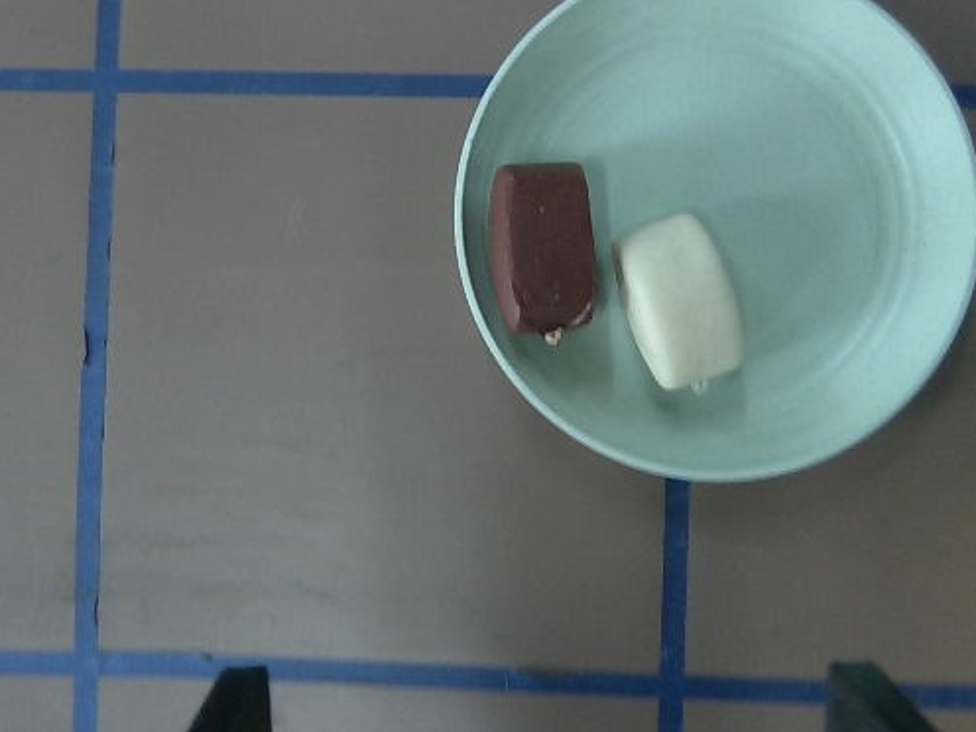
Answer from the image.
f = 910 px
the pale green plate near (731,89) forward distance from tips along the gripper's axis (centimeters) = 22
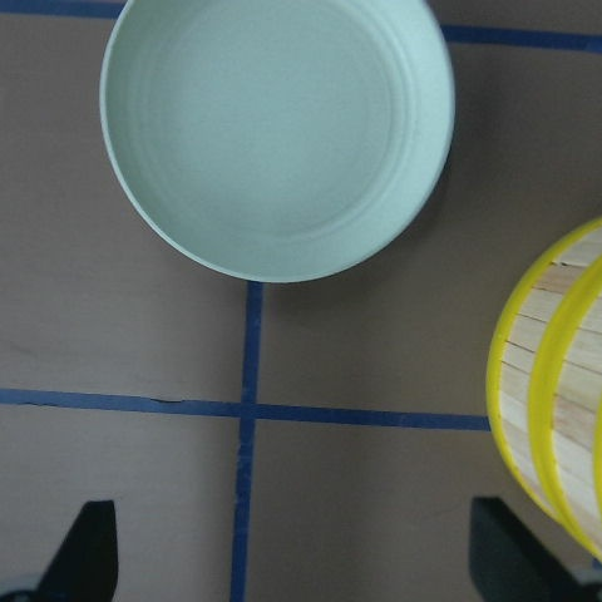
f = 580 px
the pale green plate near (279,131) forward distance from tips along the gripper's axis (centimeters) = 20
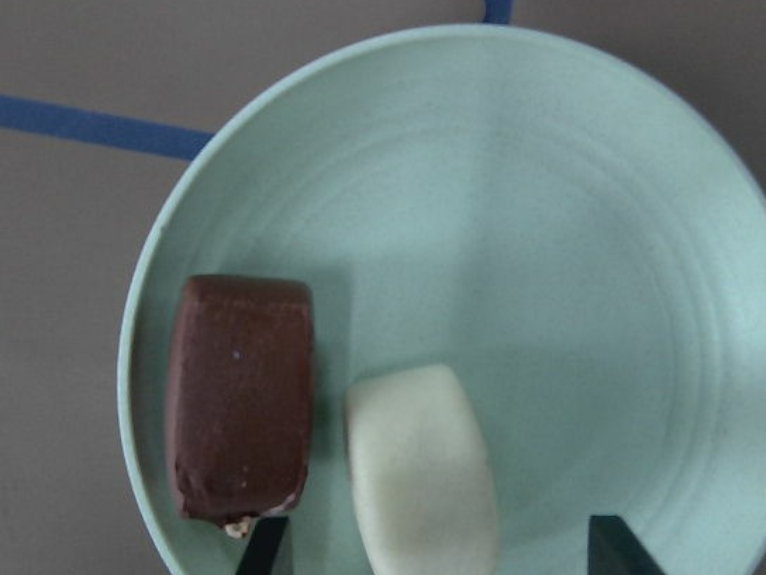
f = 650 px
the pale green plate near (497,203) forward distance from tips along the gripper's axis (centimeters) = 5
